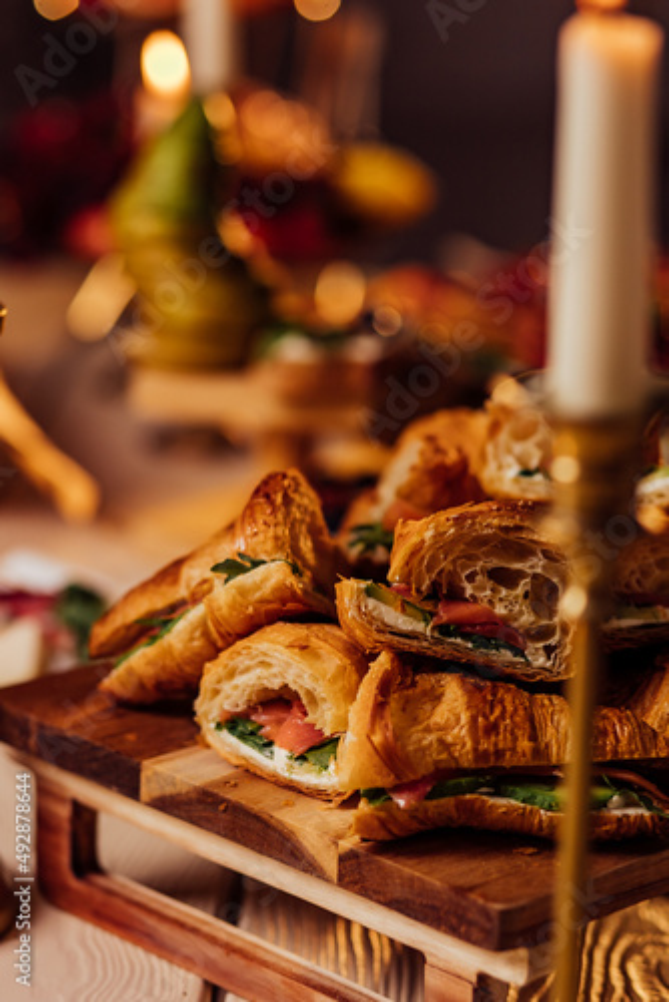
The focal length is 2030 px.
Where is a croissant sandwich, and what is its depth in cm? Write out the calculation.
Position in the image: (221, 594)
Opposite edges: (101, 686), (321, 516)
Size in the image = sqrt((321 - 101)^2 + (686 - 516)^2) = 278 px
Physical size: about 10.5 cm
Distance = focal length * physical size / size in the image = 2030 * 10.5 / 278 = 76.7 cm
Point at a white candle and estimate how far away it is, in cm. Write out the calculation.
Position in the image: (603, 213)
Opposite edges: (591, 417), (611, 17)
Size in the image = sqrt((611 - 591)^2 + (417 - 17)^2) = 400 px
Physical size: about 9.9 cm
Distance = focal length * physical size / size in the image = 2030 * 9.9 / 400 = 50.2 cm
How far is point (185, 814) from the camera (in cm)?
72.9
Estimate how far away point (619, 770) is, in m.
0.69
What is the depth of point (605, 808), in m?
0.68
